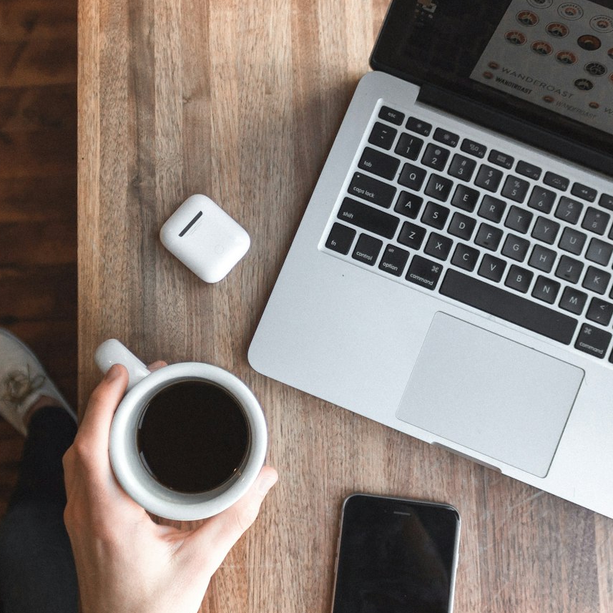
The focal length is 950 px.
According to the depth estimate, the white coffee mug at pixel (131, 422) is 59.4cm from the camera.
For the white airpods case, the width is 4.5cm.
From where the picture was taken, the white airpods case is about 64.7cm away.
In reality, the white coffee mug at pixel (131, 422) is 9.6cm wide.
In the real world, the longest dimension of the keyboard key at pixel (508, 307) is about 9.4cm.
